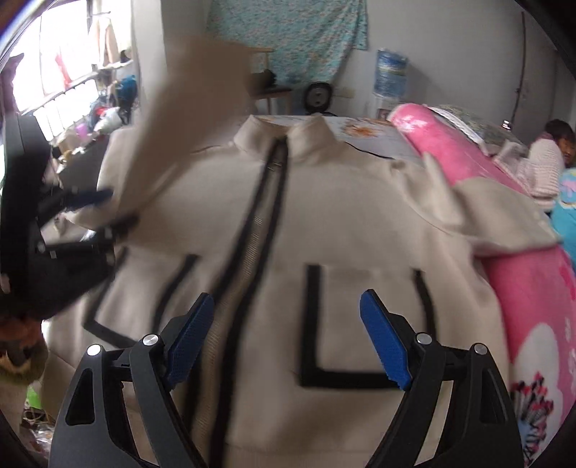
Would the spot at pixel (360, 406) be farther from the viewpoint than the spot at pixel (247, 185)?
No.
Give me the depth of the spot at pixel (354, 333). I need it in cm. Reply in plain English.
15.8 centimetres.
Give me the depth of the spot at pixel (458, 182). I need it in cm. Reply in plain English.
Looks like 29.8 centimetres.
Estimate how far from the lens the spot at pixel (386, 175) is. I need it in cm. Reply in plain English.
Looks like 32.3 centimetres.
